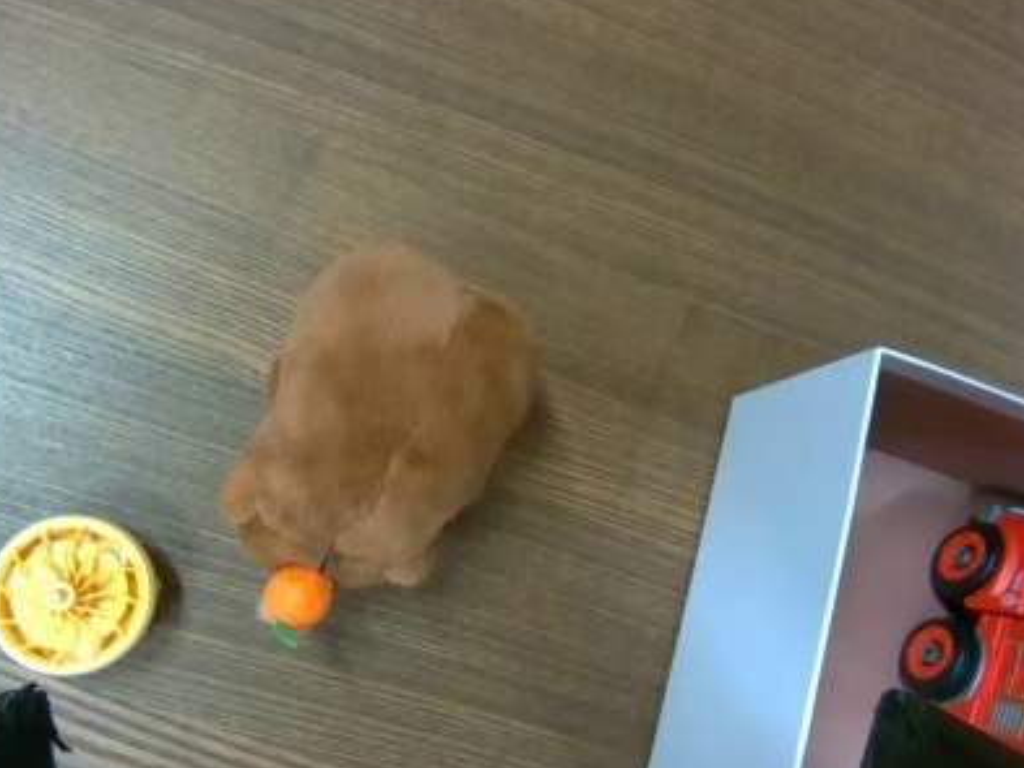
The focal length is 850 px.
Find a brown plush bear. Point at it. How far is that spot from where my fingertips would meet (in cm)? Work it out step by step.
Where the fingertips would meet: at (458, 733), depth ≈ 9.5 cm
Brown plush bear: at (402, 384), depth ≈ 23.6 cm
Forward = object depth - fingertip depth = 23.6 - 9.5 = 14.1 cm
Right of the fingertips ≈ -1.7 cm
Down from the fingertips ≈ -4.8 cm
Straight-line distance = √(forward² + right² + down²) = √(14.1² + (-1.7)² + (-4.8)²) = 15.0 cm
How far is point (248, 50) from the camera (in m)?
0.33
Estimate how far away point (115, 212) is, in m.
0.31
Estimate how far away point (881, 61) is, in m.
0.39
